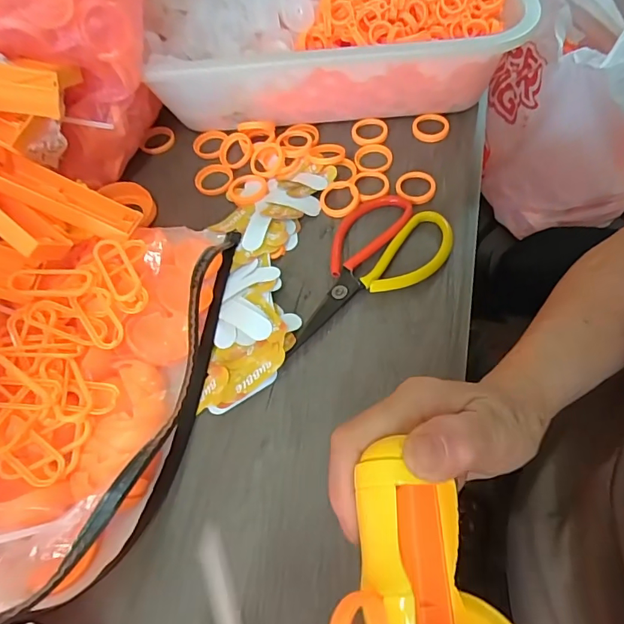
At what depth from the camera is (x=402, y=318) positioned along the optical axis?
33.4 centimetres

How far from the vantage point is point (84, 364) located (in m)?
0.318

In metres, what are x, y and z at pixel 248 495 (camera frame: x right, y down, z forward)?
(-0.037, 0.115, 0.292)

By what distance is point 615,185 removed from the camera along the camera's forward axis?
21.89 inches

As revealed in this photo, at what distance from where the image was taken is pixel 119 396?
298 mm

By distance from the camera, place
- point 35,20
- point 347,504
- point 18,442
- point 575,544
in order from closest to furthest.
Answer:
point 347,504 → point 575,544 → point 18,442 → point 35,20

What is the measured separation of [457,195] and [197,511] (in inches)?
12.20

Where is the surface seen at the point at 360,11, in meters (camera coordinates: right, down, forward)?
(0.047, -0.276, 0.417)

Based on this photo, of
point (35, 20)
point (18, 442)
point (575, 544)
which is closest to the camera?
point (575, 544)

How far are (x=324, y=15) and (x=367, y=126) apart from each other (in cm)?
10.1

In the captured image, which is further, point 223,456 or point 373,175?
point 373,175

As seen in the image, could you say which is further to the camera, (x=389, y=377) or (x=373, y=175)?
(x=373, y=175)

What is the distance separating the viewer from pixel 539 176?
1.785 ft

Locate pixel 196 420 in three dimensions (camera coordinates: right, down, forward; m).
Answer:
(-0.076, 0.075, 0.327)

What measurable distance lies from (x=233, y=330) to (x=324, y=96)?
23.5cm

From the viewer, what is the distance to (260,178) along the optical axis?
427 millimetres

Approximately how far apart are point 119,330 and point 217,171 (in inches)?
7.69

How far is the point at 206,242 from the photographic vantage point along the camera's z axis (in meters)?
0.386

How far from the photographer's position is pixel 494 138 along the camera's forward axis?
596 millimetres

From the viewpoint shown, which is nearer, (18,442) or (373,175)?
(18,442)

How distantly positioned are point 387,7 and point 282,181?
0.596 ft

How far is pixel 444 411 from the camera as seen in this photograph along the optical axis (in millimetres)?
189

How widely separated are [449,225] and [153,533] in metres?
0.301
